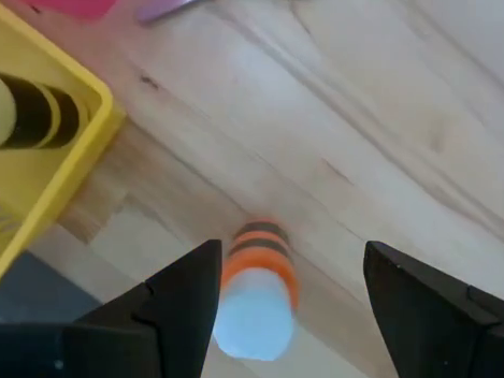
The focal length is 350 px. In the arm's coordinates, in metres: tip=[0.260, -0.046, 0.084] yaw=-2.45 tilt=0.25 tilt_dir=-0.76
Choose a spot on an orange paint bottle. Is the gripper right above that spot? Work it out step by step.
Orange paint bottle: at (256, 290)
Where the gripper would land: (284, 207)
Gap right in the picture ≈ -0.012 m
Gap up in the picture ≈ -0.016 m
Picture right, in the arm's axes = (cos(yaw), sin(yaw)) = (cos(-2.45), sin(-2.45)) = (-0.770, -0.638)
Picture up, in the arm's axes = (-sin(yaw), cos(yaw)) = (0.638, -0.770)
Move = gap right * picture right + gap up * picture up = -0.012 * (-0.770, -0.638) + (-0.016) * (0.638, -0.770) = (-0.001, 0.020) m
Target = tip + move = (0.260, -0.046) + (-0.001, 0.020) = (0.259, -0.026) m
Length of the move = sqrt((-0.001)^2 + 0.020^2) = 0.02002 m
Lined up (within 0.02 m)? 0.02002 >= 0.02, so no
